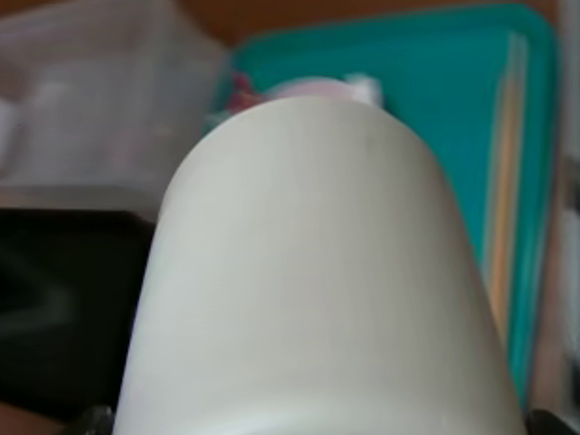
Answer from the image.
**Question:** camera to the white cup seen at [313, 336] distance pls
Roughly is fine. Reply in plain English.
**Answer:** Approximately 8 centimeters.

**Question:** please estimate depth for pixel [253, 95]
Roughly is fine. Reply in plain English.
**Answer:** Approximately 56 centimeters.

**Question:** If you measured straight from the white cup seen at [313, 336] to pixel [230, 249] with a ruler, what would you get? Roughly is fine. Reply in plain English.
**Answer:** Close to 2 centimeters.

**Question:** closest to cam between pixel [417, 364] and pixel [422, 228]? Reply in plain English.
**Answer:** Pixel [417, 364], I think.

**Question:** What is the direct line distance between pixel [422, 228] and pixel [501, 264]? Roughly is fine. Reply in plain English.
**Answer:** Just about 32 centimeters.

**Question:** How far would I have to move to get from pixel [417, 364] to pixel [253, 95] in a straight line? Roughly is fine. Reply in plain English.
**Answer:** 50 centimeters

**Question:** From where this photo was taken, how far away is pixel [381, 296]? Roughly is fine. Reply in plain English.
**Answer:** Looks like 9 centimeters.

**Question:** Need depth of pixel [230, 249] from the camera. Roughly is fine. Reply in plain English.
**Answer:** Approximately 9 centimeters.

